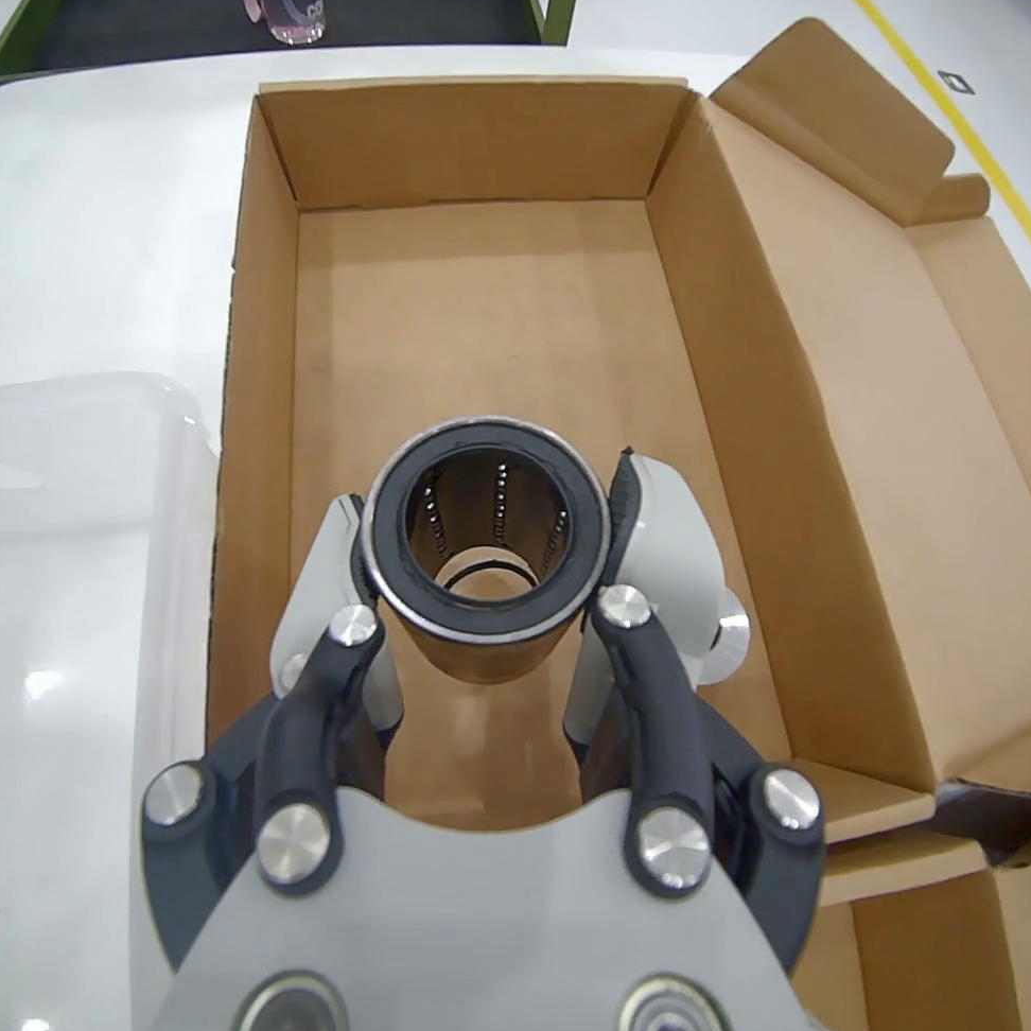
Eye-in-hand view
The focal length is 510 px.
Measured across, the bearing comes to 5 cm.
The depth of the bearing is 10 cm.
